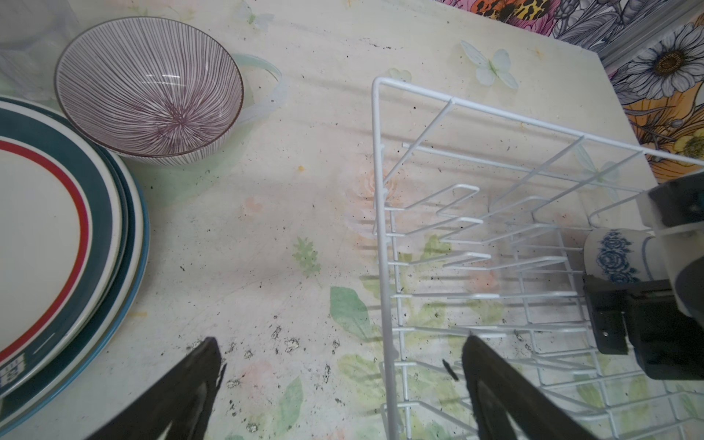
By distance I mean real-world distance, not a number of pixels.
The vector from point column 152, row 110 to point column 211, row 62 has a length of 63 millimetres.
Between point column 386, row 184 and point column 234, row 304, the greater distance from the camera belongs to point column 386, row 184.
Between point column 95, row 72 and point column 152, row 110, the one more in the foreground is point column 95, row 72.
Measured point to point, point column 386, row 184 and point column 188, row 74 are 211 millimetres apart.
